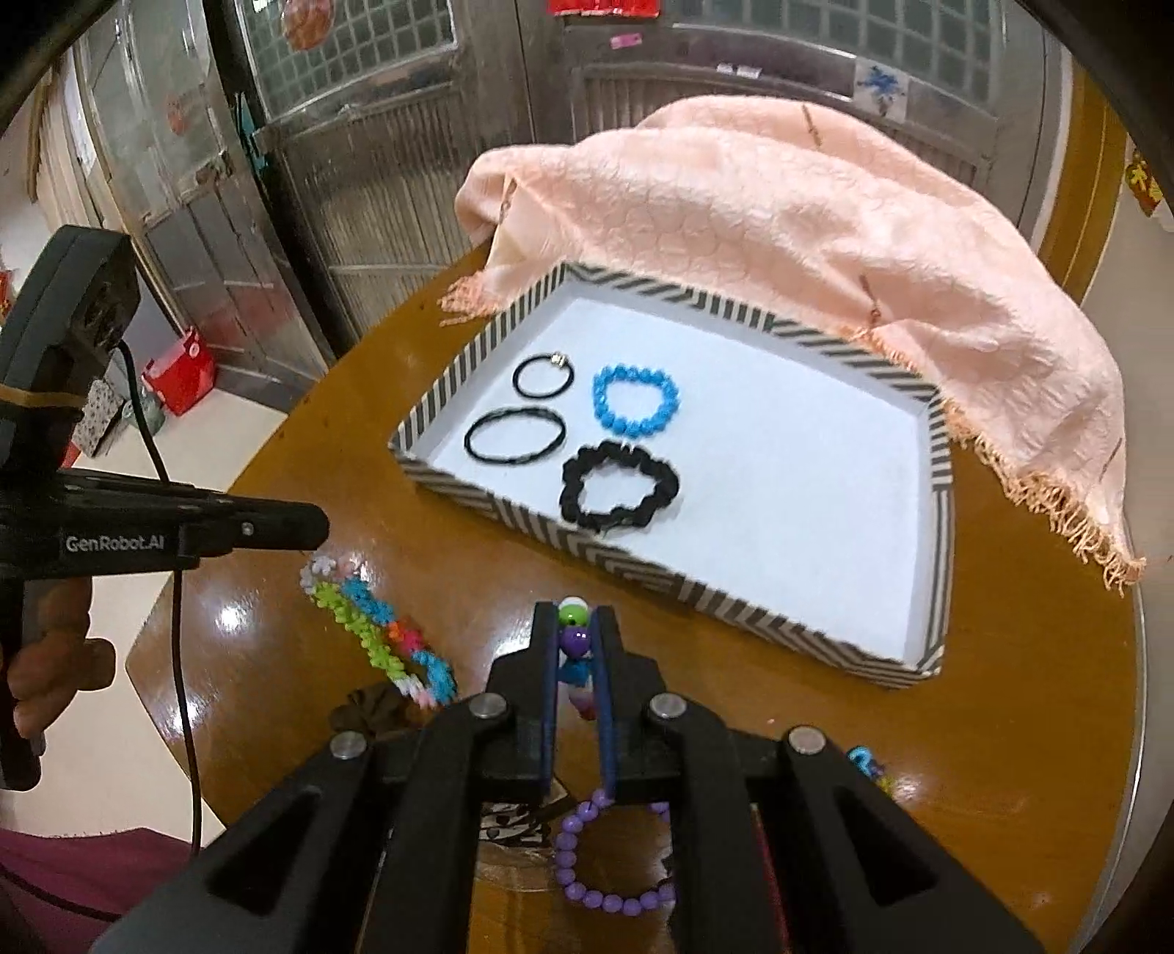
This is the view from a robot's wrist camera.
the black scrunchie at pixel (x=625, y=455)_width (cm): 6.5
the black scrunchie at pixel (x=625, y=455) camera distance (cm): 26.3
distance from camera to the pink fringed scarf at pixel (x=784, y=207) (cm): 29.0
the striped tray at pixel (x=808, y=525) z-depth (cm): 23.9
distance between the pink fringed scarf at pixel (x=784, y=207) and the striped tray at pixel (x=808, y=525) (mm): 273
